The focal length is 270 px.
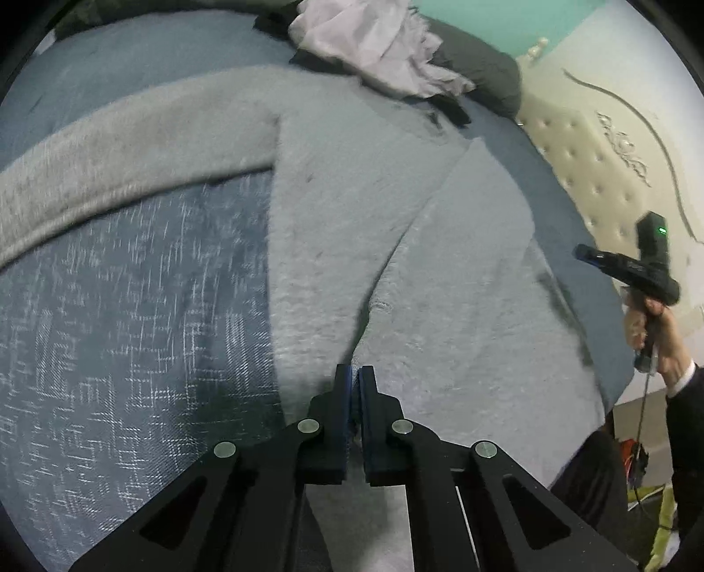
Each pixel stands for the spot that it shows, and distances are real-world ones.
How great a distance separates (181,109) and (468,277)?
34.3 centimetres

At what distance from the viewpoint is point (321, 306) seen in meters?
0.173

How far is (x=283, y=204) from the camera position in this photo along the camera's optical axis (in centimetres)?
18.3

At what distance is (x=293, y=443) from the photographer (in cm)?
6.7

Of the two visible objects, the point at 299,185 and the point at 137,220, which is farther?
the point at 299,185

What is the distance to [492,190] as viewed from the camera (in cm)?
37.0

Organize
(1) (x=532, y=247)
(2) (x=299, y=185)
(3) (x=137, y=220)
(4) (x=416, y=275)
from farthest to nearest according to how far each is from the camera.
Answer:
1. (1) (x=532, y=247)
2. (4) (x=416, y=275)
3. (2) (x=299, y=185)
4. (3) (x=137, y=220)

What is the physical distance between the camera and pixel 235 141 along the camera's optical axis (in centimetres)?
19.1

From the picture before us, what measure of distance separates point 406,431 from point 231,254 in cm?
14.9

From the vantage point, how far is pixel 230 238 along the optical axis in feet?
0.552

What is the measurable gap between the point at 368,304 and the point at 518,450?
0.659ft

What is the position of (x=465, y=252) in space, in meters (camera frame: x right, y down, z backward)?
(0.125, -0.052, -0.274)

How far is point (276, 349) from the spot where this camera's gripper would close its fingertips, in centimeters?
4.9

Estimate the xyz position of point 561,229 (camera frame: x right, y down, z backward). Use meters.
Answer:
(0.585, -0.199, -0.567)

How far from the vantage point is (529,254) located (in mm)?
363

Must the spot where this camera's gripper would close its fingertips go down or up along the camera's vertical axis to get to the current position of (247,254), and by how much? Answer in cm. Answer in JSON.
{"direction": "up", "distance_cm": 6.5}

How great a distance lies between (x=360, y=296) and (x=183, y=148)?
0.623 ft

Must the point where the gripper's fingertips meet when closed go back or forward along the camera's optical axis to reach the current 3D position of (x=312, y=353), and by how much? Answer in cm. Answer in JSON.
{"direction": "forward", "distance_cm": 2.8}

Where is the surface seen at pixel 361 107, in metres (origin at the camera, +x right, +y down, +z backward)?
(0.015, -0.267, -0.306)

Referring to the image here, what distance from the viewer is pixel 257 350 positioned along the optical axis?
0.148 metres

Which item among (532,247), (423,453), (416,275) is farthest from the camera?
(532,247)

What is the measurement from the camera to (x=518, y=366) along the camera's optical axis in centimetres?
24.1

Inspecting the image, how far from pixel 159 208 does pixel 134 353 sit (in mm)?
100

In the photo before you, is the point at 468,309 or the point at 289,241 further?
the point at 468,309

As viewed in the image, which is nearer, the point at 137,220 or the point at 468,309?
the point at 137,220

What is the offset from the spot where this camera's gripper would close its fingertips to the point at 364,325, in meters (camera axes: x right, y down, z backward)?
(0.009, -0.018, -0.050)

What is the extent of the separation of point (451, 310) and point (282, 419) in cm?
16.5
